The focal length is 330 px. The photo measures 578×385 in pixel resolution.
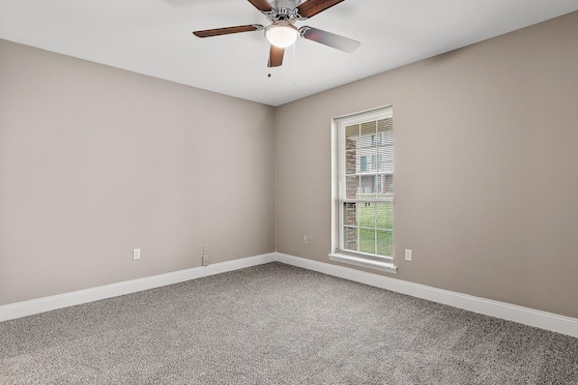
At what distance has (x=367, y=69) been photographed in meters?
3.69

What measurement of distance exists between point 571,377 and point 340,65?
3.16m

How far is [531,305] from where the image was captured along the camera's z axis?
2.71m

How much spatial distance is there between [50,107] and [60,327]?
2013 mm

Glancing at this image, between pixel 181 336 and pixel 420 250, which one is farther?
pixel 420 250

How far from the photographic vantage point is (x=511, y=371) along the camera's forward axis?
2.04 metres

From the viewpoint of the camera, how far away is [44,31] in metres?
2.84

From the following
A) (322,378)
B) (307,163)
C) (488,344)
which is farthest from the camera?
(307,163)

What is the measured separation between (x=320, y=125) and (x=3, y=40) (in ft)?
11.0

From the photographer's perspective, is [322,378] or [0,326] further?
[0,326]

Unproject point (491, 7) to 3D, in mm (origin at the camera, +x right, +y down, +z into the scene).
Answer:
(1517, -1384, 2429)

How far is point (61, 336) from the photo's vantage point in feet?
8.61

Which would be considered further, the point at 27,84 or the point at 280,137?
the point at 280,137

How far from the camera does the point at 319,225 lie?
4.55 meters

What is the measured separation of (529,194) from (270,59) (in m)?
2.45

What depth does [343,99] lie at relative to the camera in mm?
4220

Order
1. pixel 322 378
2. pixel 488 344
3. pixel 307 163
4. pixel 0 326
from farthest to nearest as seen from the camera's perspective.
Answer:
pixel 307 163 > pixel 0 326 > pixel 488 344 > pixel 322 378

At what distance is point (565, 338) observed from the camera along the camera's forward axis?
96.2 inches

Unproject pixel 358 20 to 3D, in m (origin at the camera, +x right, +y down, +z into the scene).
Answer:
(0.56, -1.39, 2.63)

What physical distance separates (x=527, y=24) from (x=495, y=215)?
1621mm

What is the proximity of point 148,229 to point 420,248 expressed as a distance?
3.03 metres

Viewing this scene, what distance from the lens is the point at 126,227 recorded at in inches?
146

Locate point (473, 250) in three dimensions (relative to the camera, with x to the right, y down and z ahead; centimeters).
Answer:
(174, 55, 307)
